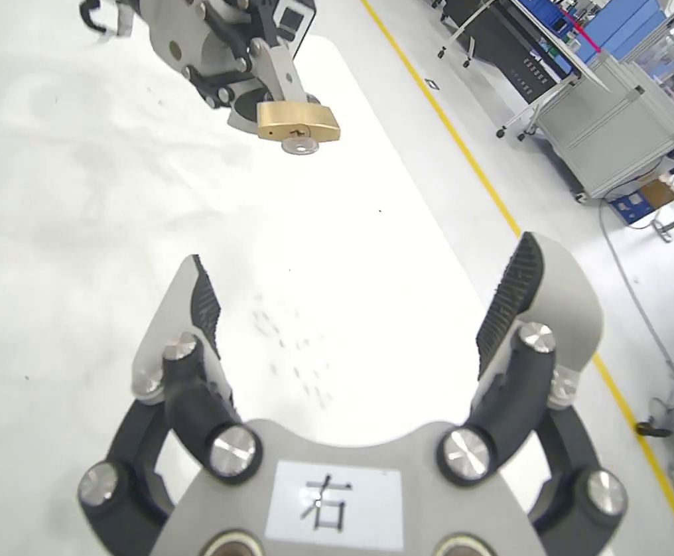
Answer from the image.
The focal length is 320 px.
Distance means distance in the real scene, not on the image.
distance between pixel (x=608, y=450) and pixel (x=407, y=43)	3.17 metres.
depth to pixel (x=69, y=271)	0.26 metres.
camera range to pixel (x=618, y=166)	2.27 metres.
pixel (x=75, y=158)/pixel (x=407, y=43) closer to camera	Pixel (x=75, y=158).
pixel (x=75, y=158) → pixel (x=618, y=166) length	3.28 metres.
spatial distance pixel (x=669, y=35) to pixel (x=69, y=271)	3.54 metres.
